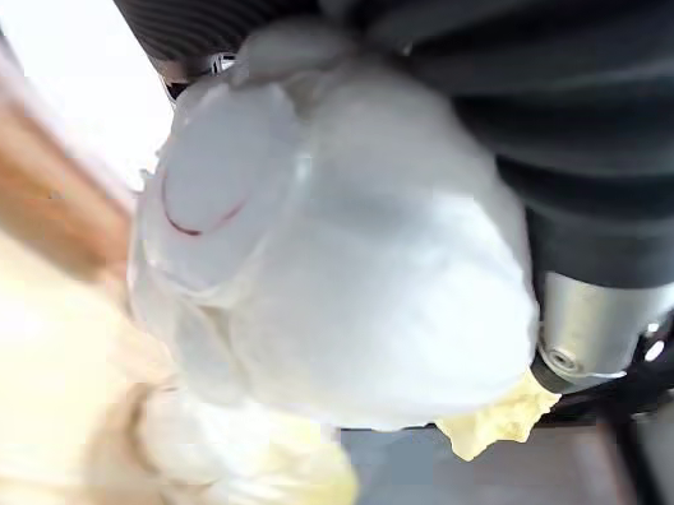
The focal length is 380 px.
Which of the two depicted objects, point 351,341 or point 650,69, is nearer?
point 650,69

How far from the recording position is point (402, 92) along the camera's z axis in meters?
0.063

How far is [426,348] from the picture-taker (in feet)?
0.216

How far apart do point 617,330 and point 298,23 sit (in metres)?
0.077

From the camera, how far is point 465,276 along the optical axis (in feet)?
0.210

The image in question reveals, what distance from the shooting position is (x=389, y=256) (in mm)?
61

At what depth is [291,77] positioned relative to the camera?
67 millimetres

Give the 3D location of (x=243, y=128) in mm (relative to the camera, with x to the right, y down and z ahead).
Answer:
(-16, -22, 68)

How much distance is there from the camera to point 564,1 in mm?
45

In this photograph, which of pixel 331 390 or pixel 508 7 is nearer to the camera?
pixel 508 7

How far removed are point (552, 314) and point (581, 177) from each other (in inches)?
1.13

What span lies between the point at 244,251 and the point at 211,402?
1.55 inches

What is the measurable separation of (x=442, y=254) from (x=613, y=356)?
0.045 meters

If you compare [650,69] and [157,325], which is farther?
[157,325]

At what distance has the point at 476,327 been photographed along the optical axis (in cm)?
6.8

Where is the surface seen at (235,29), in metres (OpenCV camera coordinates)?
(-0.019, -0.041, 0.073)

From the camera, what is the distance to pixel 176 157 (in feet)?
0.251

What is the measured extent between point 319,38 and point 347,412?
67 mm

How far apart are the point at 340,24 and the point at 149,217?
51mm

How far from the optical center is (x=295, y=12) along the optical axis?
0.066 m

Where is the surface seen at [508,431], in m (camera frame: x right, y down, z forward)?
(0.063, 0.066, 0.142)
